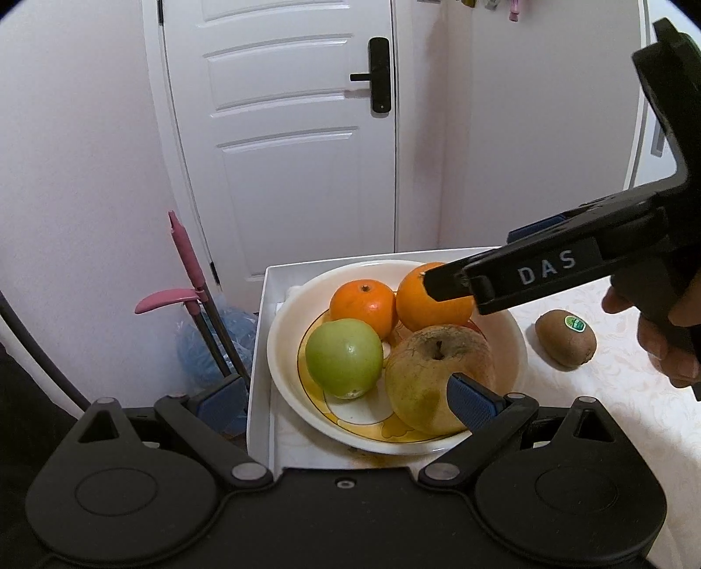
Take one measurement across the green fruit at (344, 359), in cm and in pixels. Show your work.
Physical span ≈ 5.5 cm
Edge pixels: (344, 318), (344, 398)
Apparent span = 398 - 318 = 80 px
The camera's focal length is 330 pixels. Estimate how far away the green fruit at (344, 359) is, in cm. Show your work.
Distance from the camera = focal length · physical span / apparent span = 330 · 5.5 / 80 = 22.7 cm
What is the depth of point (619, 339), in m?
0.263
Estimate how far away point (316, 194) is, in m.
1.161
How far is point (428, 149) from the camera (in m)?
1.089
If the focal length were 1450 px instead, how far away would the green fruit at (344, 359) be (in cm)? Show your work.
Distance from the camera = focal length · physical span / apparent span = 1450 · 5.5 / 80 = 99.7 cm
